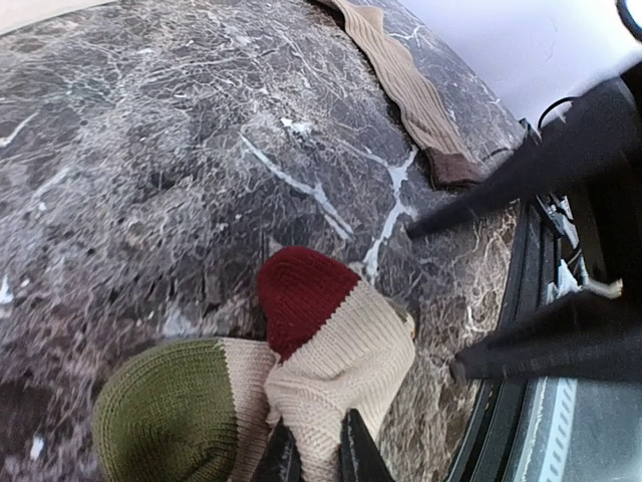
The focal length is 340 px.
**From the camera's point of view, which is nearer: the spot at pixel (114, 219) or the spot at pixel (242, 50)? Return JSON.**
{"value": "spot at pixel (114, 219)"}

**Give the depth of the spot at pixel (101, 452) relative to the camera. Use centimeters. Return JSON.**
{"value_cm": 6.4}

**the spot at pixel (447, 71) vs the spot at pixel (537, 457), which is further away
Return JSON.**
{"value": "spot at pixel (447, 71)"}

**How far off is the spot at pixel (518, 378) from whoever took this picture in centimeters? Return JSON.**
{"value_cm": 9.0}

